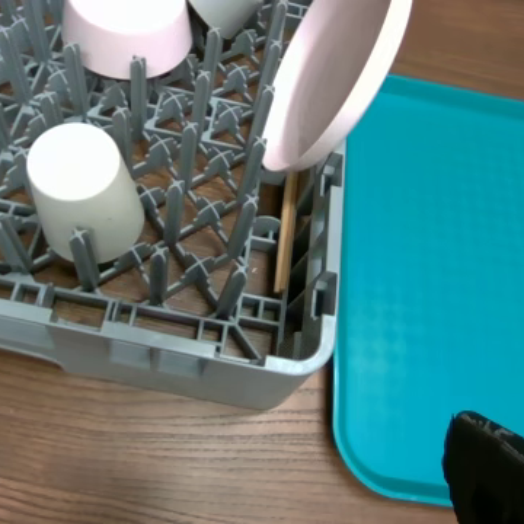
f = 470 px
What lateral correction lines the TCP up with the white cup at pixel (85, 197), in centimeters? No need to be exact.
About 8 centimeters to the left.
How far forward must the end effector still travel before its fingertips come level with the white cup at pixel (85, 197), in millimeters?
That'd be 200 millimeters.
